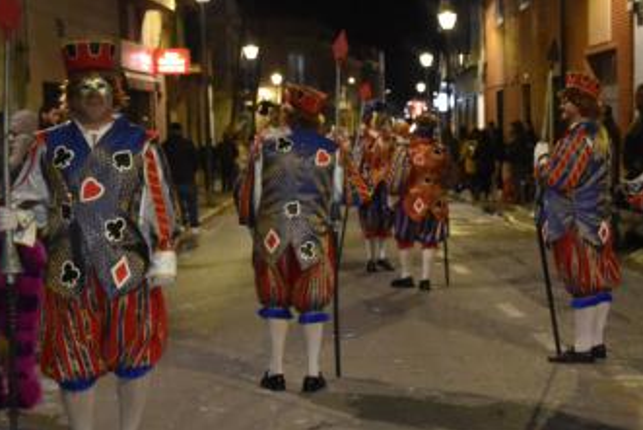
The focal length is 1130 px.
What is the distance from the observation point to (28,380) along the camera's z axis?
6737 mm

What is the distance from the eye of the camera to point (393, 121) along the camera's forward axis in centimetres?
1465

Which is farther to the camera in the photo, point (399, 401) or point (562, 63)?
point (562, 63)

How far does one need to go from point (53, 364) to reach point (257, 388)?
234cm

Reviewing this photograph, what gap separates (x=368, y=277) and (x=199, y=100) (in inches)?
1231

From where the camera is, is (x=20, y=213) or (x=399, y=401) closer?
(x=20, y=213)

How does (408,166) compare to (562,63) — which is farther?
(562,63)

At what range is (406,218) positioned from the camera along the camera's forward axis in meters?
11.8

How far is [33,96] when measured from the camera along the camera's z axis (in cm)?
2016

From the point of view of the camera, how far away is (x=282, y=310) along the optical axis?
23.4ft

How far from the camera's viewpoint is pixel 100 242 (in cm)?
518

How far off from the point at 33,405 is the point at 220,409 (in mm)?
1119

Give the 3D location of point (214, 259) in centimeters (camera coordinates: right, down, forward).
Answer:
(-141, 59, 1501)

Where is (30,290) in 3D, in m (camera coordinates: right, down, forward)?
(-1.75, 0.46, 6.86)

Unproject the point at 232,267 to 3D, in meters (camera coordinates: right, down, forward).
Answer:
(-1.10, 0.65, 14.05)

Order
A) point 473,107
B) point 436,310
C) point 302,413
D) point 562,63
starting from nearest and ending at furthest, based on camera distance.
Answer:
point 302,413 < point 436,310 < point 562,63 < point 473,107

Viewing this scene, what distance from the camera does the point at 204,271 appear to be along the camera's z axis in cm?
1372

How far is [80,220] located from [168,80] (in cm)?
3173

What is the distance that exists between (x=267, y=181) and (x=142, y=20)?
24.4 m

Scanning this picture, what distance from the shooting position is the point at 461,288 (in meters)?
11.7

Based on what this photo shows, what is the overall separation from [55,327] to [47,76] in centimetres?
1668

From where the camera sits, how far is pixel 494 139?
27.0m

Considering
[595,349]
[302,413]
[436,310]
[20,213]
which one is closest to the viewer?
[20,213]
